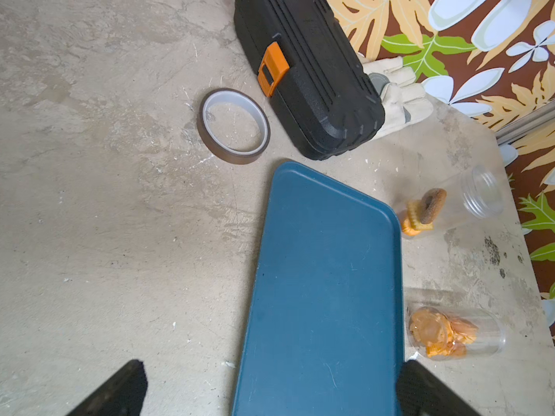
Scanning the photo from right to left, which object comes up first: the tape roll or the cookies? the cookies
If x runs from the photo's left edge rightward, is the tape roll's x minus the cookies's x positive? no
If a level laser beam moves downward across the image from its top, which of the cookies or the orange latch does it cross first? the orange latch
